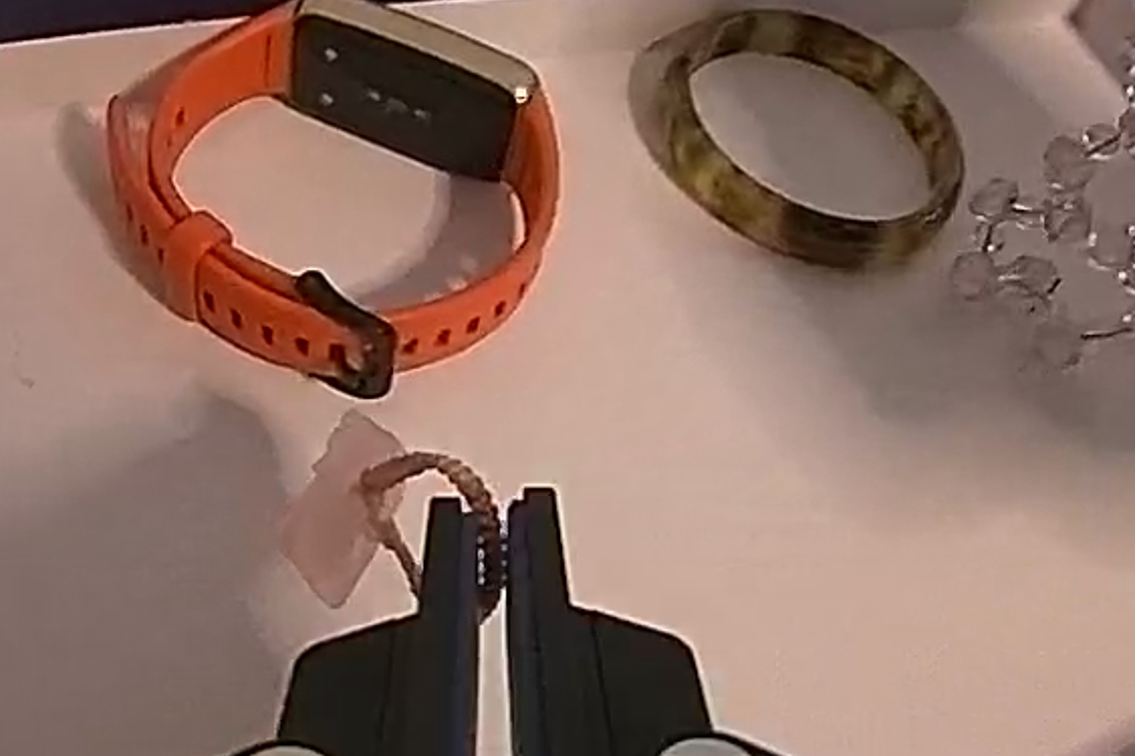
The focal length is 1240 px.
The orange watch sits 0.21m from the camera.
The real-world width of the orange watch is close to 0.07m.
